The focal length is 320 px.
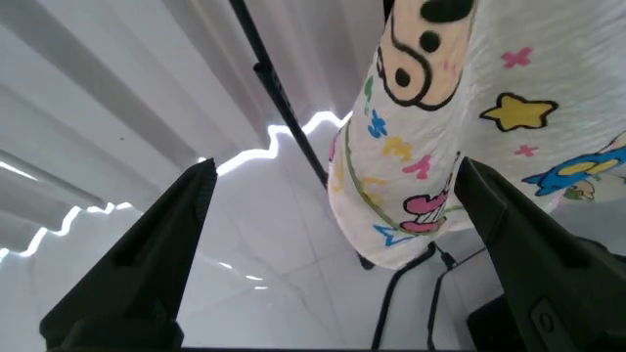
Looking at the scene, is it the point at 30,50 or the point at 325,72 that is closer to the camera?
the point at 30,50

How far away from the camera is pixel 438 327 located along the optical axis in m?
0.705

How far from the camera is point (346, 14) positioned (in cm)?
99.1

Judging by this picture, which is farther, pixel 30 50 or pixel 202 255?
pixel 202 255

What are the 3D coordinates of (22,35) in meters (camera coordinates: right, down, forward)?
(-0.714, -0.352, 0.772)

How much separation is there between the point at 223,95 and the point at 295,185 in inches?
16.70

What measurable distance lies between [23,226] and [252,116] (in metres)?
1.074

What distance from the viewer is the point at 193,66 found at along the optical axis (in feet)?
3.227

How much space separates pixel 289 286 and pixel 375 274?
29.6 cm

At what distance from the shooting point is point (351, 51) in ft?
3.634

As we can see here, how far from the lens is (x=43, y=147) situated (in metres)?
1.042

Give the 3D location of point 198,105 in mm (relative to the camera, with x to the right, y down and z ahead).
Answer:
(-399, -258, 1120)

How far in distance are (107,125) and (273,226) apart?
671mm

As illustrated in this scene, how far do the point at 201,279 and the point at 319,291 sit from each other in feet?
1.488

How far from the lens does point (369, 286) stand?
102.0 centimetres

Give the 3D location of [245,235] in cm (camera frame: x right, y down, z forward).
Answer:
(-24.7, 22.0, 120.1)

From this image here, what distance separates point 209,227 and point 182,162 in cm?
30.4

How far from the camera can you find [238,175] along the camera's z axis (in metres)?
1.306

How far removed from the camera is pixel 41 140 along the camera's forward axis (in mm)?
1020

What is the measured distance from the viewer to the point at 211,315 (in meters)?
1.103
